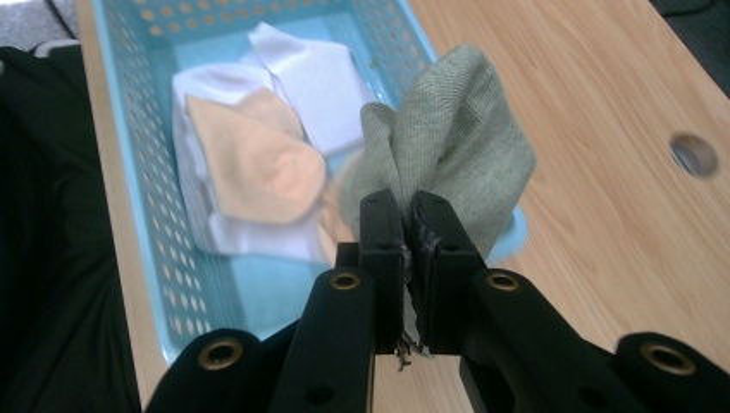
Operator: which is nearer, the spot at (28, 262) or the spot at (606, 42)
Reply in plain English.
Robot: It's the spot at (28, 262).
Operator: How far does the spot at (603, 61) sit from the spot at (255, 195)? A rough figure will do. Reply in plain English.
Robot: Estimated: 0.39 metres.
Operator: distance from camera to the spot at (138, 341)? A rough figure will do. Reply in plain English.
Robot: Maybe 0.25 metres.
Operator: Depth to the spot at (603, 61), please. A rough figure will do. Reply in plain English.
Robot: Approximately 0.40 metres.
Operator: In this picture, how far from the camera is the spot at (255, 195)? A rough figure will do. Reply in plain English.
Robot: About 0.27 metres.
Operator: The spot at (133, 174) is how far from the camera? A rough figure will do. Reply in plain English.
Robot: 0.21 metres or so.
